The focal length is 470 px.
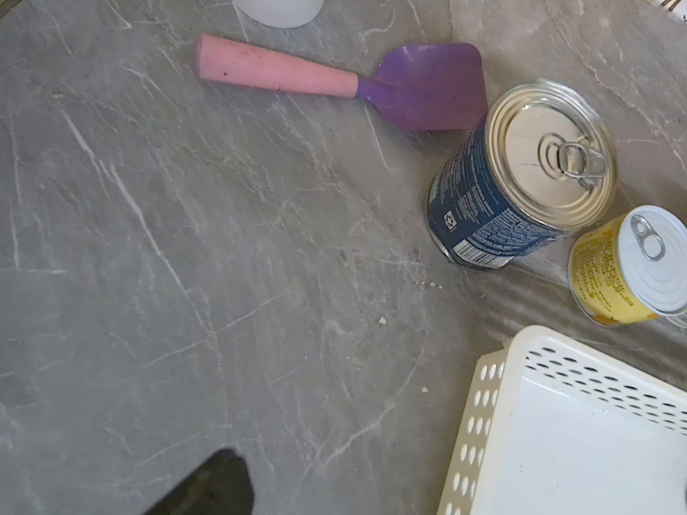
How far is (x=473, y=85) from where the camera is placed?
342 mm

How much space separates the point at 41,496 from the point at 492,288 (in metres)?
0.266

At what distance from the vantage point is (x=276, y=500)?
0.285 m

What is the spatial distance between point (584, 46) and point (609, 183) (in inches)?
9.24

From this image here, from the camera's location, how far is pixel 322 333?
1.008ft

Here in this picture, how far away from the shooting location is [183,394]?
0.291 meters

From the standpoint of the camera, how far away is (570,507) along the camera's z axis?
298 mm

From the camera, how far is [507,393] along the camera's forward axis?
0.805 ft

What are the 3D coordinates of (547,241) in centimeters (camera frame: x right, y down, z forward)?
(12.0, -0.8, 25.4)

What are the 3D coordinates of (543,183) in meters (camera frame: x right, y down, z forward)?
(0.110, -0.038, 0.235)

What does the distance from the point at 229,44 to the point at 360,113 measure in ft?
0.308

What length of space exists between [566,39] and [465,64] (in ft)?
0.455

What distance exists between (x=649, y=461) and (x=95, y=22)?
1.547 feet

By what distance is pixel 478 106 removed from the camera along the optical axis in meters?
0.340

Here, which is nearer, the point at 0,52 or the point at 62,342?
the point at 62,342

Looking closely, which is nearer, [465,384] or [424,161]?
[465,384]

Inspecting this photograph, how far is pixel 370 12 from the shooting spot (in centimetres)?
36.6

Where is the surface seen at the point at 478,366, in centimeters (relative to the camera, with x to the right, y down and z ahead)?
(9.1, 6.8, 30.2)

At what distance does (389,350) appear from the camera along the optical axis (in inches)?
12.20

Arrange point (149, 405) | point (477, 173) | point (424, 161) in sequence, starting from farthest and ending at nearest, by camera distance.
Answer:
point (424, 161) → point (149, 405) → point (477, 173)

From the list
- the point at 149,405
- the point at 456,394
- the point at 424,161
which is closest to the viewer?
the point at 149,405

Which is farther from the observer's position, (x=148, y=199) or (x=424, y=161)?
(x=424, y=161)

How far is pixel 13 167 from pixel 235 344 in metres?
0.150
